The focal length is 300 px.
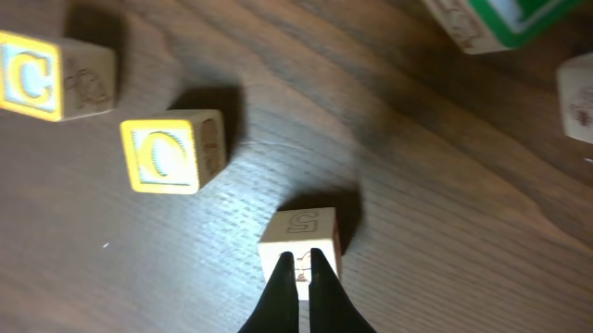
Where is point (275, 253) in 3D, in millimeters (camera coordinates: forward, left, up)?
(121, 7, -36)

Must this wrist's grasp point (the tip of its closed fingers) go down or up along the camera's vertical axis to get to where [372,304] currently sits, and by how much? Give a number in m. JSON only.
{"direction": "down", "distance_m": 0.038}

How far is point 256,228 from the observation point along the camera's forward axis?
15.3cm

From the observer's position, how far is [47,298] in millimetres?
194

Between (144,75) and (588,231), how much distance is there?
0.21 meters

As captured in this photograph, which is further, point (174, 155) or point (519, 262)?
point (519, 262)

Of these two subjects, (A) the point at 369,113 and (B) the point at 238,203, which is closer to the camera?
(A) the point at 369,113

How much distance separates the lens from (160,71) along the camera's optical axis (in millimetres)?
137

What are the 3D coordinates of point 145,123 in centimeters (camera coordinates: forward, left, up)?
(11.3, 5.6, 1.6)

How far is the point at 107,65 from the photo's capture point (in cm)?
13.4

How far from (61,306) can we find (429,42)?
26.0cm

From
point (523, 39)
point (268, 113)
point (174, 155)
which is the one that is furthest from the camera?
point (268, 113)

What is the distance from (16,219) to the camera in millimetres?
178

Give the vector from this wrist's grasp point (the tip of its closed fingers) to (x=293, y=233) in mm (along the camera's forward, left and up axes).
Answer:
(31, 0, 6)

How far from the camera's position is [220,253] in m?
0.16

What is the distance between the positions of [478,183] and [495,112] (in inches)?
1.21

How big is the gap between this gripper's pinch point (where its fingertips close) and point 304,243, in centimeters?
2.4

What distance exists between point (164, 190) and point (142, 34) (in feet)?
0.23

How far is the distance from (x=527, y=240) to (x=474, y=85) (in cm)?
7.5

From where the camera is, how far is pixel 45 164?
162 mm

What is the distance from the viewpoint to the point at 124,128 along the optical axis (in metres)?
0.12

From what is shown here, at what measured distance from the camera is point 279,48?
0.412 ft

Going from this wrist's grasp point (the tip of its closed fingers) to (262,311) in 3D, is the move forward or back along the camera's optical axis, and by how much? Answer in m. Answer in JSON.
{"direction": "back", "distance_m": 0.034}

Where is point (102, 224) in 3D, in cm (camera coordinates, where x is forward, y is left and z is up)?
(16.9, 10.8, -3.4)

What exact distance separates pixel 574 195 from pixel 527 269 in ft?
0.13

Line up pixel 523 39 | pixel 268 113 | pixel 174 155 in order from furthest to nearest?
pixel 268 113 → pixel 174 155 → pixel 523 39
